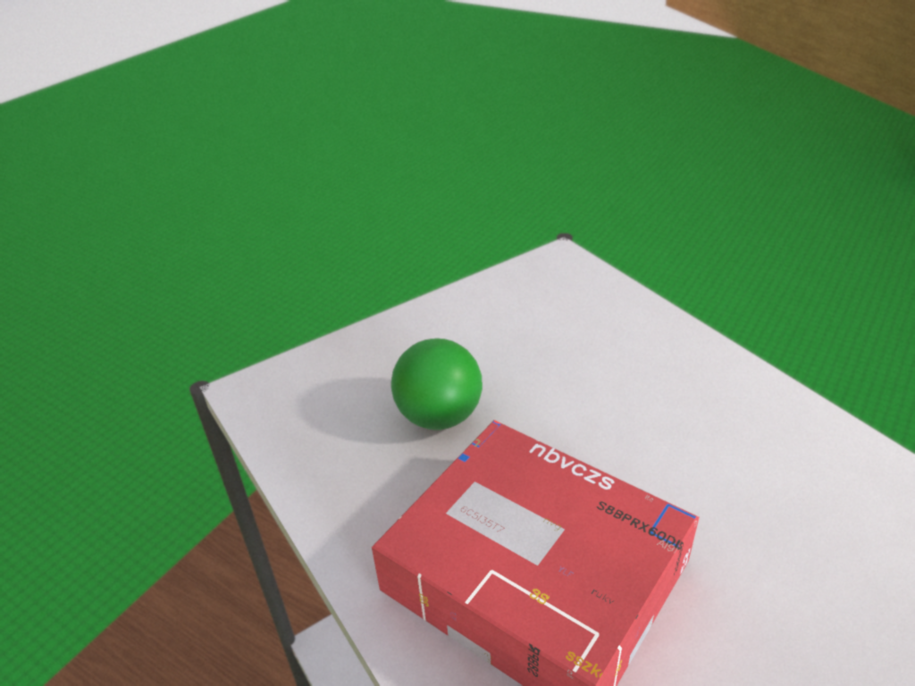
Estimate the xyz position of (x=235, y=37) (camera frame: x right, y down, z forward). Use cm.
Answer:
(-149.2, -205.1, 502.2)

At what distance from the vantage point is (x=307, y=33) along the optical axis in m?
5.03

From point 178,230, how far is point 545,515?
118.43 inches

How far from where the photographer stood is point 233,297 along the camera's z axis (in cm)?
259.6

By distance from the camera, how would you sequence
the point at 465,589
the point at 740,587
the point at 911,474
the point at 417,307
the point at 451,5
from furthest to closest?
the point at 451,5, the point at 417,307, the point at 911,474, the point at 740,587, the point at 465,589

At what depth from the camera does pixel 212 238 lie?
9.589ft

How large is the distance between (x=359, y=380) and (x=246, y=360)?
6.746 ft

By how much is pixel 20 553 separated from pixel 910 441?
2.24m

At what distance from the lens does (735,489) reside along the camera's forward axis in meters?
0.30

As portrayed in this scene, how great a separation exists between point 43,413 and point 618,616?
7.610 feet

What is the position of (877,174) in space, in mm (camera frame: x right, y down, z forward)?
(1738, -696, 3089)

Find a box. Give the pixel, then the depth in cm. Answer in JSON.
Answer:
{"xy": [536, 560], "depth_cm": 24.4}

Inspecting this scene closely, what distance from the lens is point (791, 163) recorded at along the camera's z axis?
3200mm

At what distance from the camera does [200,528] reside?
5.976 feet

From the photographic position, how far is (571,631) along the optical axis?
22.4 centimetres

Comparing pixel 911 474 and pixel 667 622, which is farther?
pixel 911 474

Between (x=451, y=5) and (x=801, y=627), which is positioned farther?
(x=451, y=5)

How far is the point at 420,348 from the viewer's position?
12.36 inches
